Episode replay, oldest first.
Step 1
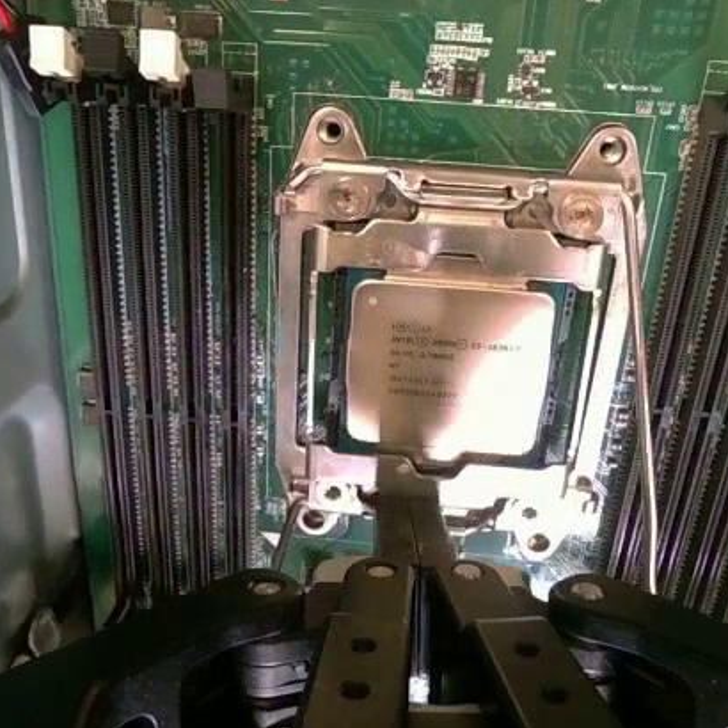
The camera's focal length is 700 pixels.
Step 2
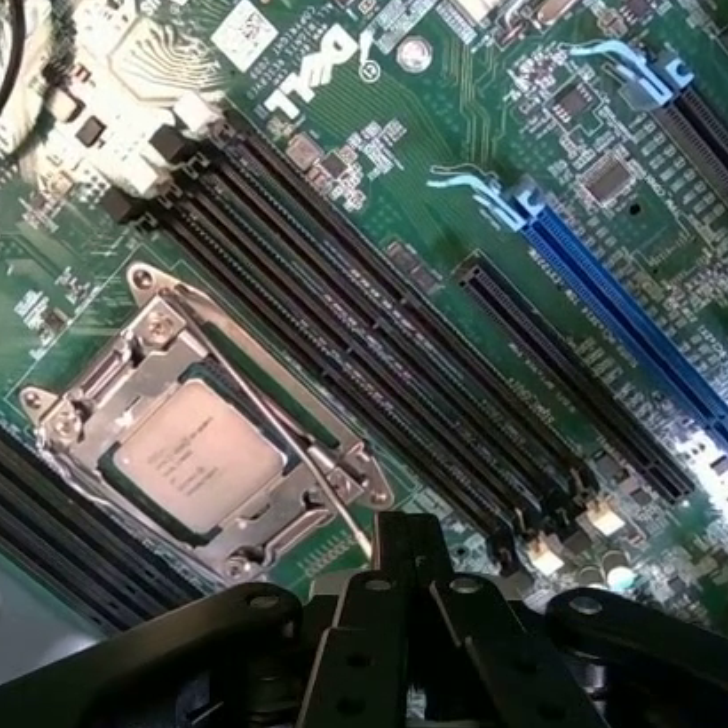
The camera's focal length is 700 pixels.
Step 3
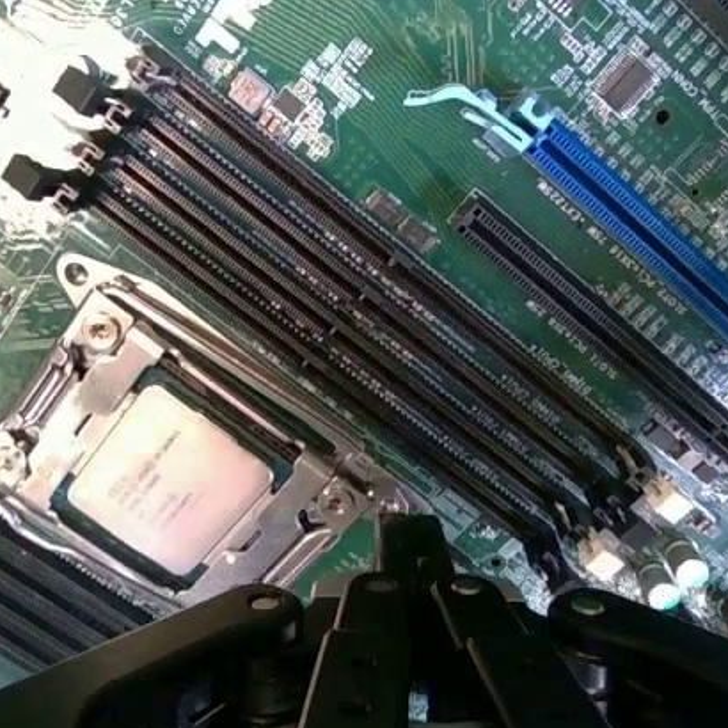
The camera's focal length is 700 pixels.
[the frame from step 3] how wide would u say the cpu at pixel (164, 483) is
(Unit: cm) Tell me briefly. Around 3.7 cm, I'd say.
